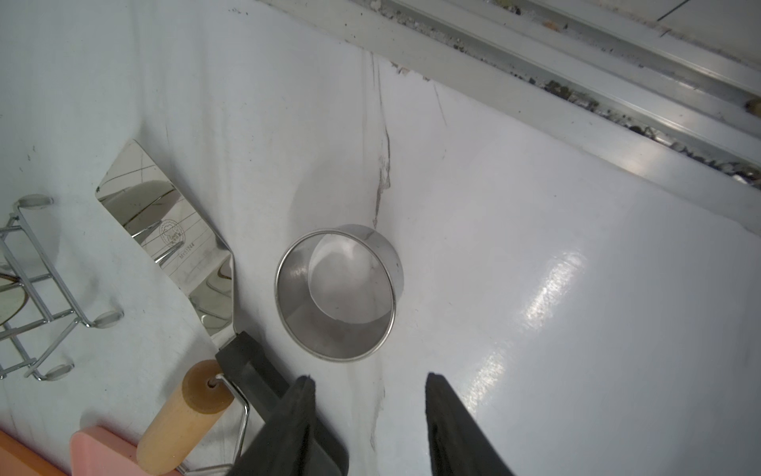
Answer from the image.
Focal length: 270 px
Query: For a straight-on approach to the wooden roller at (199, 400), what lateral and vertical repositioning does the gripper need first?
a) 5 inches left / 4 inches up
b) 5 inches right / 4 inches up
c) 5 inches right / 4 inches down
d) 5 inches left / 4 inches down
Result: d
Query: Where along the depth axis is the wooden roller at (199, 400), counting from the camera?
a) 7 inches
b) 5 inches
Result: a
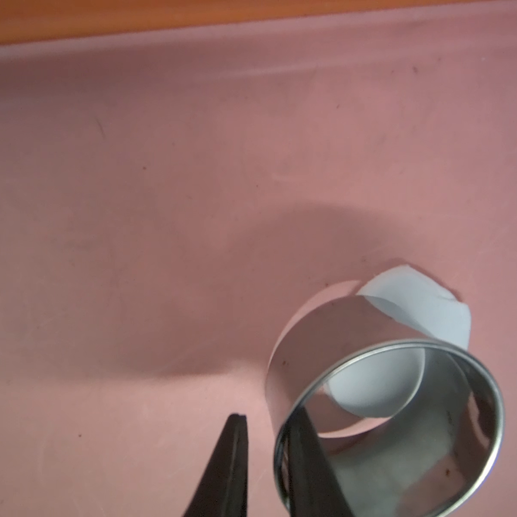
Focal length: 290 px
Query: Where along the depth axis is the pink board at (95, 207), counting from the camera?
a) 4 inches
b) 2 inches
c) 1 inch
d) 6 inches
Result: a
